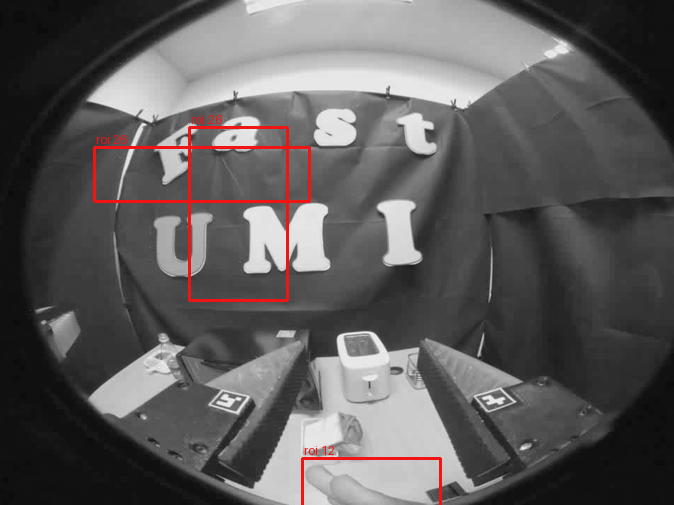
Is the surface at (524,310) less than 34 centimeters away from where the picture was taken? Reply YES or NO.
NO
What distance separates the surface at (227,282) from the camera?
86.4 centimeters
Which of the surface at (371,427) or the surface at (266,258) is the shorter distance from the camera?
the surface at (371,427)
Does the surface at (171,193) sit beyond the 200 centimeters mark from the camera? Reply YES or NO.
NO
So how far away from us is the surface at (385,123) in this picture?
92.5 centimeters
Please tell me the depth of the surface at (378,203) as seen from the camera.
93.2 centimeters
